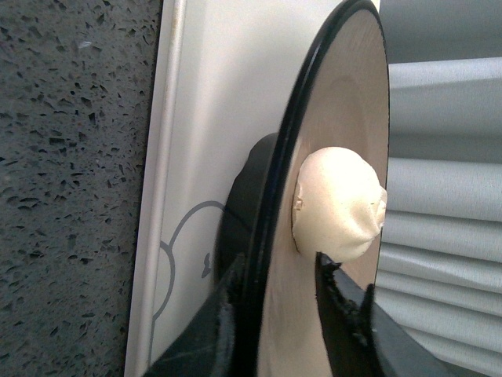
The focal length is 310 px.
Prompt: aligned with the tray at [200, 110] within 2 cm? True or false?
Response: false

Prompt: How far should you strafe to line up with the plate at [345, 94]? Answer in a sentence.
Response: The left/right displacement of the plate at [345, 94] relative to the tool tip is 4.0 cm right.

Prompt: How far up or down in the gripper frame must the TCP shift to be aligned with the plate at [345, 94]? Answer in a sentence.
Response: Measured in the wrist cam image, the plate at [345, 94]'s vertical distance from the end effector's aim line is 3.3 cm up.

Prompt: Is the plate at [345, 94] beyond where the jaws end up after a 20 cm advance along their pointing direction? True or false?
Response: false

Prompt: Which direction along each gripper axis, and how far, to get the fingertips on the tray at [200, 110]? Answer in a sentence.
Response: In the end effector's own frame, reaching the tray at [200, 110] takes a move of 2.8 cm left, 3.6 cm up and 4.8 cm forward.

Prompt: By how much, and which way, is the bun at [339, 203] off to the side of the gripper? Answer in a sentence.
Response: To be in line with the bun at [339, 203], the fingertips should slide 3.0 cm right.

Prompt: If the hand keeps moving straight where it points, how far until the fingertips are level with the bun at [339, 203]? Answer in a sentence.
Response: The fingertips would come level with the bun at [339, 203] after a forward move of 3.8 cm.

